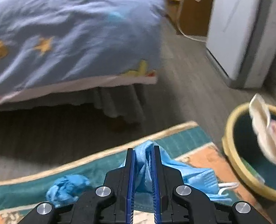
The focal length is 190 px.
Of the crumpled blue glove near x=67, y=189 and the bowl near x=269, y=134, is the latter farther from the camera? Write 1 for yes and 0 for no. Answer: 0
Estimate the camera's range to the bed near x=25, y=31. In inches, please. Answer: Approximately 15.4 in
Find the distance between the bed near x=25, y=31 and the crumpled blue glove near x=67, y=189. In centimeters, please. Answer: Approximately 38.1 cm
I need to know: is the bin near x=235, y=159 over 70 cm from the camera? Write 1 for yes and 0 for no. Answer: 0
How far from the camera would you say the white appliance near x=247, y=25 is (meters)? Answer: Approximately 0.678 m
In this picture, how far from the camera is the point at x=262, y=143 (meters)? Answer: Approximately 0.166 m
